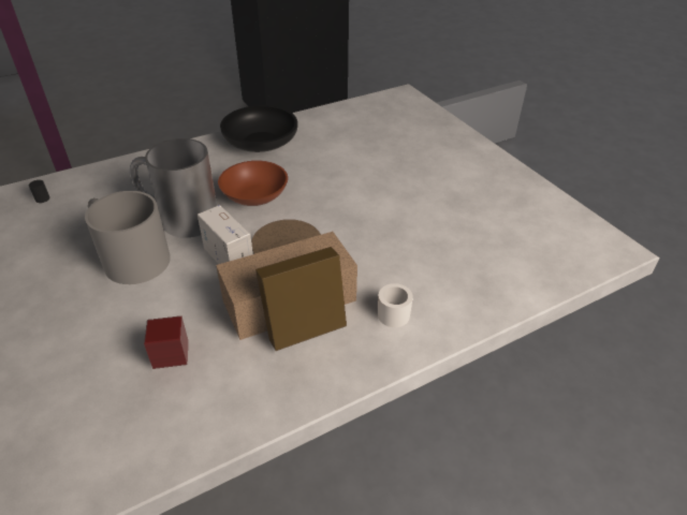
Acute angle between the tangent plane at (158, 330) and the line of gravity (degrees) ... 90
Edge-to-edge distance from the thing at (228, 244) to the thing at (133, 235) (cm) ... 4
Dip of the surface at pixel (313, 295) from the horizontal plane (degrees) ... 77
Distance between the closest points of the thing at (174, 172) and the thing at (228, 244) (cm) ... 3
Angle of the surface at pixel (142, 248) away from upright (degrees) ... 0
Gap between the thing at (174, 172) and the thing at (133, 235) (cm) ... 2
